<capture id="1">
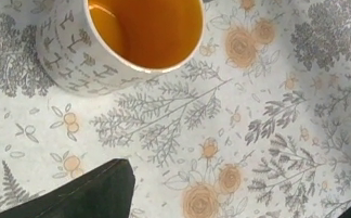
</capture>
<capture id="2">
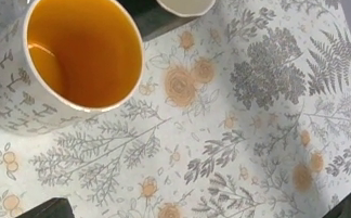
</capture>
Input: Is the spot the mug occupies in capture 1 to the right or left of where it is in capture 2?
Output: right
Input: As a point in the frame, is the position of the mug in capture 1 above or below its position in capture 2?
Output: above
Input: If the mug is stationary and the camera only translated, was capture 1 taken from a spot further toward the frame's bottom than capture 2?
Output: yes
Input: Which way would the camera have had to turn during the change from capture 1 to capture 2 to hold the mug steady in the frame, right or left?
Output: left
